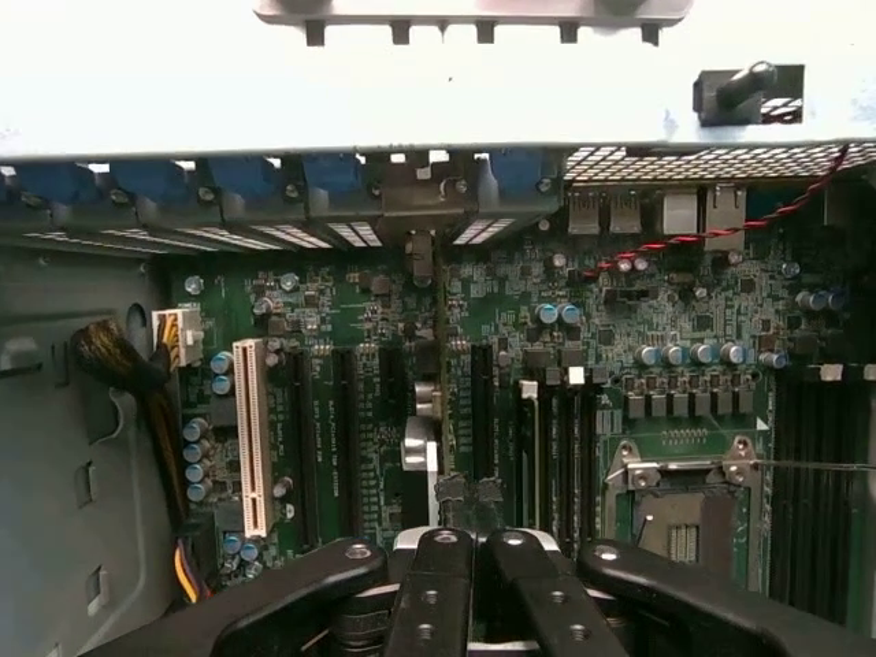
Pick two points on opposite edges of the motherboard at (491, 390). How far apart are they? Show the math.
True size ≈ 27.5 cm
Edges: (180, 387), (775, 393)
Apparent size = √((775 − 180)² + (393 − 387)²) = 595 px
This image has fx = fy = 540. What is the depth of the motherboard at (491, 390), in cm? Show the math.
Depth = focal length × true size / apparent size = 540 × 27.5 / 595 = 25.0 cm
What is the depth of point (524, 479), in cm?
24.2
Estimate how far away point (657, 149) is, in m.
0.109
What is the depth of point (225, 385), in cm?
23.3
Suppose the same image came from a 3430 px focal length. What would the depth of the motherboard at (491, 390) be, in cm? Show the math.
Depth = focal length × true size / apparent size = 3430 × 27.5 / 595 = 158.5 cm
